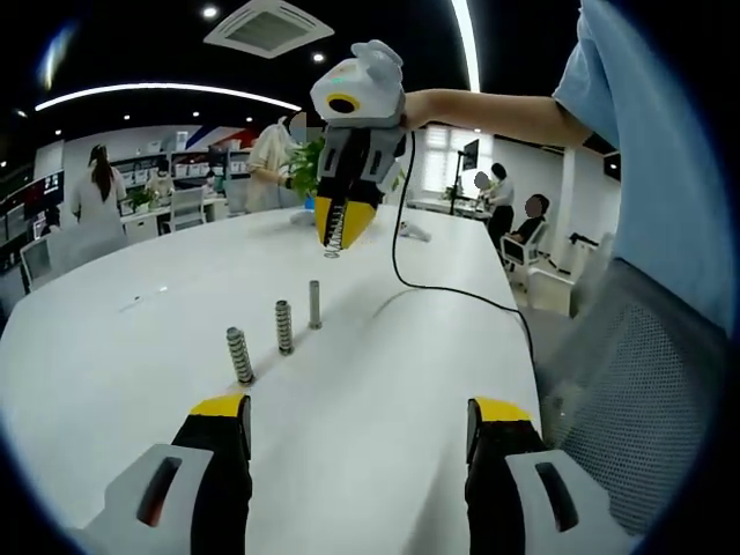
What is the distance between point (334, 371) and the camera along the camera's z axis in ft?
0.725

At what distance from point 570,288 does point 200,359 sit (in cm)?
140.0

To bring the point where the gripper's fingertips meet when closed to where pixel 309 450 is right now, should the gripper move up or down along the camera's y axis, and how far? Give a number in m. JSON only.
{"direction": "down", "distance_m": 0.056}

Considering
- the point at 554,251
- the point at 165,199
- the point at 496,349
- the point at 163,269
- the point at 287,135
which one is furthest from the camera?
the point at 554,251

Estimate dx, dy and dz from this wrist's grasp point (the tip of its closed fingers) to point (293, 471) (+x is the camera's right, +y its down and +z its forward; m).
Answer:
(-0.050, 0.063, 0.009)

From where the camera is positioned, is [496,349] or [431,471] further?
[496,349]

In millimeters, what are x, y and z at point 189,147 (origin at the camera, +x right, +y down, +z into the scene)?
(-3850, -3106, 3684)

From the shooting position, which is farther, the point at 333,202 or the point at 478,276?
the point at 478,276

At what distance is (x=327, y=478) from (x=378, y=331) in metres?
0.186

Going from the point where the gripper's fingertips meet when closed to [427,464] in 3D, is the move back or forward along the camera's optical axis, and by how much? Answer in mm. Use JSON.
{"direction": "forward", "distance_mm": 20}

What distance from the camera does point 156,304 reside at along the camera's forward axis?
288mm

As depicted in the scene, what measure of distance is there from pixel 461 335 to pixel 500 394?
103mm

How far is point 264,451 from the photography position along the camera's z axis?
0.440ft

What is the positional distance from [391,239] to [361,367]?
0.573 m

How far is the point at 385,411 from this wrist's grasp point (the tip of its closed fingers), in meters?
0.080

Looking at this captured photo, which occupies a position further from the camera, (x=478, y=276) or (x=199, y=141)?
(x=199, y=141)

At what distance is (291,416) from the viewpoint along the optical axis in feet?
0.550

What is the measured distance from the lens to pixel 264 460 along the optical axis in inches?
5.01

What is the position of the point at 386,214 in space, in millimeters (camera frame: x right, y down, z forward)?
(131, -418, 1339)

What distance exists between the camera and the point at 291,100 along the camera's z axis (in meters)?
3.726

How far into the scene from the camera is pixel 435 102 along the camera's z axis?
221 mm

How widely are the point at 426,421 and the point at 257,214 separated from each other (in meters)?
1.286

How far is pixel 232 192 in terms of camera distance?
2018 mm

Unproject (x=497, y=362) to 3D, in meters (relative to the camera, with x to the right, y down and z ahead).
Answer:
(0.153, 0.085, 0.239)

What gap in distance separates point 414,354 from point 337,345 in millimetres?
84

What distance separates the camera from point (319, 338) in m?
0.268

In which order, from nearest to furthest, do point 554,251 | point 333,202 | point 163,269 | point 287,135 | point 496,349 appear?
point 333,202, point 496,349, point 163,269, point 287,135, point 554,251
